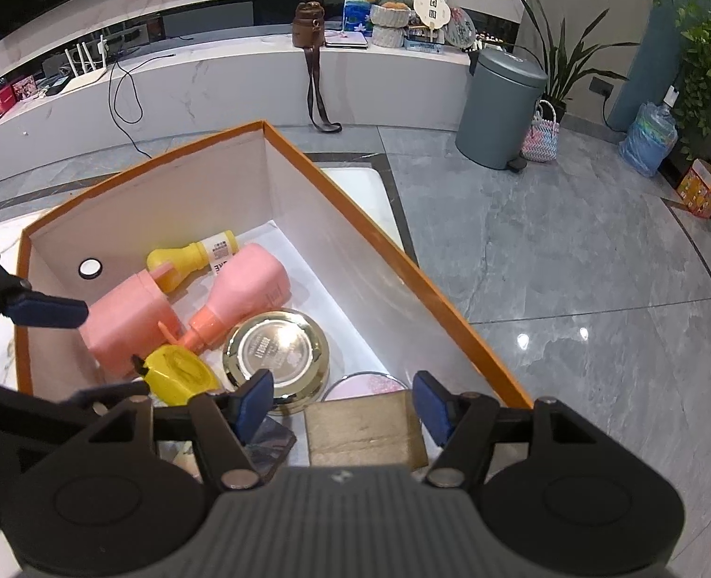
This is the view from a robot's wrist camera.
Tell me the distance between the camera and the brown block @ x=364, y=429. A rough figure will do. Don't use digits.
seventeen centimetres
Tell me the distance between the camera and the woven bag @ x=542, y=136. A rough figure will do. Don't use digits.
one hundred fourteen centimetres
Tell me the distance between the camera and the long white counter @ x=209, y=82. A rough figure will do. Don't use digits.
ninety-nine centimetres
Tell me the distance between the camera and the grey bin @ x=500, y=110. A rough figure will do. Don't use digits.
ninety-seven centimetres
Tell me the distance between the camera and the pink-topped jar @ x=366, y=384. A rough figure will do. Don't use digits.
twenty-five centimetres
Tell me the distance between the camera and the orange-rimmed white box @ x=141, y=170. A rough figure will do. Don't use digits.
twenty-one centimetres
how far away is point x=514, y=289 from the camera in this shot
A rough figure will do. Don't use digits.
eighty-five centimetres
